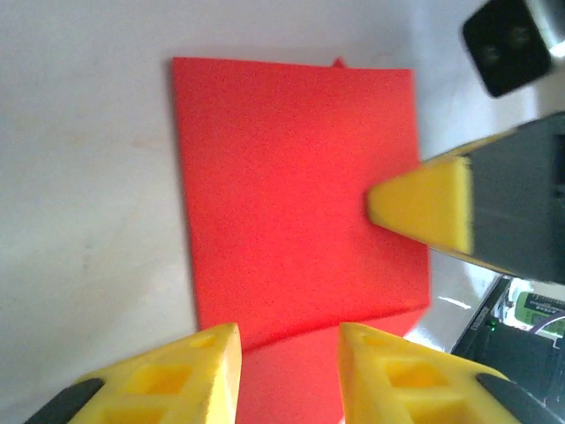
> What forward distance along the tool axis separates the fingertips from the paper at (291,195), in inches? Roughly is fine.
Roughly 2 in.
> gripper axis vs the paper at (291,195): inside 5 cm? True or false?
true
